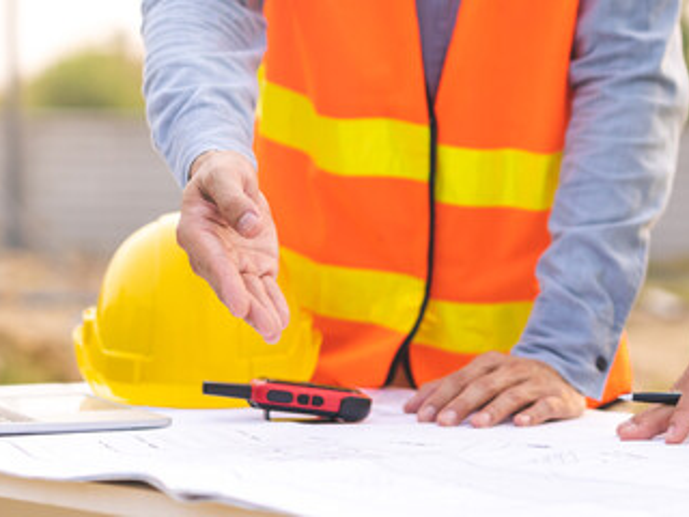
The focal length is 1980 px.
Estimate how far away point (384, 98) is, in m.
2.053
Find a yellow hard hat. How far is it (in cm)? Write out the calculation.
Position in the image: (177, 330)
Edges: (87, 309), (311, 371)
Apparent span = sqrt((311 - 87)^2 + (371 - 309)^2) = 232 px
True span ≈ 23.1 cm
Depth = focal length * true span / apparent span = 1980 * 23.1 / 232 = 197.1 cm
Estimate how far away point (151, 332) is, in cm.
195.6
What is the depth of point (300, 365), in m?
2.060
